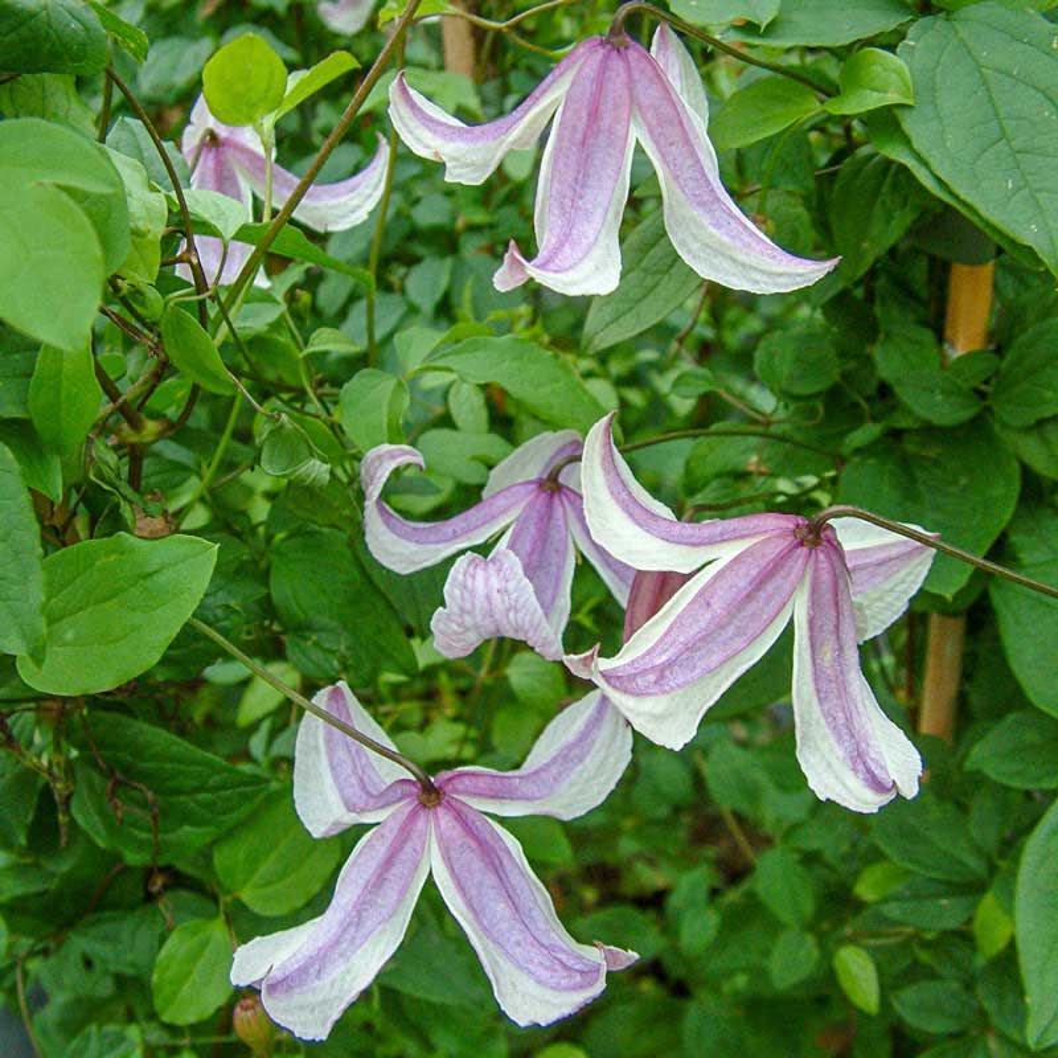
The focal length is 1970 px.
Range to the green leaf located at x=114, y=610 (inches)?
Maybe 17.3 in.
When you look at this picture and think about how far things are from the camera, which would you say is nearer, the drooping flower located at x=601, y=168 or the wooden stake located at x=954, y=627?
The drooping flower.
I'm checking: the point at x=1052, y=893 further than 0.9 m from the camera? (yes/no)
No.
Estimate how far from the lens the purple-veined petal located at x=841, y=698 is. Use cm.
Depth: 43.7 cm.
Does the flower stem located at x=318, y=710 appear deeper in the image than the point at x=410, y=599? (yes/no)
No.
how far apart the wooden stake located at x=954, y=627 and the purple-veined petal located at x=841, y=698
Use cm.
Looks like 17.9 cm.
